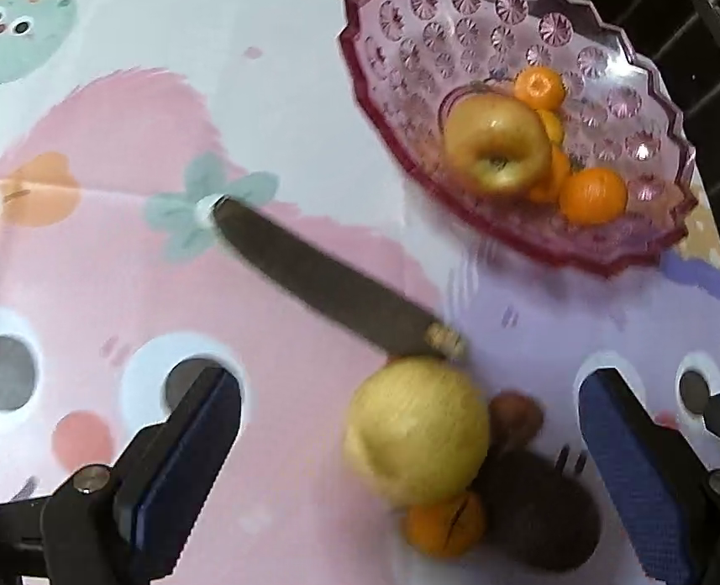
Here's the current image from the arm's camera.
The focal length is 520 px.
The camera sees the spot at column 323, row 577 at a depth of 24 centimeters.
The spot at column 639, row 123 and the spot at column 368, row 403 are 32 centimeters apart.
The spot at column 323, row 577 and the spot at column 414, row 224 sit about 21 centimeters from each other.
In the depth comparison of the spot at column 414, row 224 and the spot at column 655, row 558, the closer one is the spot at column 655, row 558.
Seen from the camera, the spot at column 628, row 459 lies at a depth of 9 centimeters.
The estimated depth of the spot at column 368, row 403 from the camera is 22 centimeters.
From the lens, the spot at column 639, row 123 is about 36 centimeters away.
